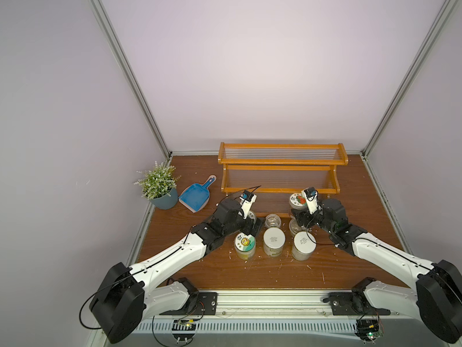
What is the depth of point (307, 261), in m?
0.841
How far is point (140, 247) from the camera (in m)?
0.915
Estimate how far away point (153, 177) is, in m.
0.903
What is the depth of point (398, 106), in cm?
99.4
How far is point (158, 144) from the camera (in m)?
1.182
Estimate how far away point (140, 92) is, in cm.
96.2
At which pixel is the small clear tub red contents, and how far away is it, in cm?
(272, 220), 89.4 cm
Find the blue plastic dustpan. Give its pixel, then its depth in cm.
(195, 196), 104.8 cm
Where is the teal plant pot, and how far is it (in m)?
(168, 201), 0.915 m
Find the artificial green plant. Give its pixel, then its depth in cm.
(158, 182), 89.0 cm
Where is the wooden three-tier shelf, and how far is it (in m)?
(268, 170), 0.974 m
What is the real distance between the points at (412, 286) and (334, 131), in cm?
82.5
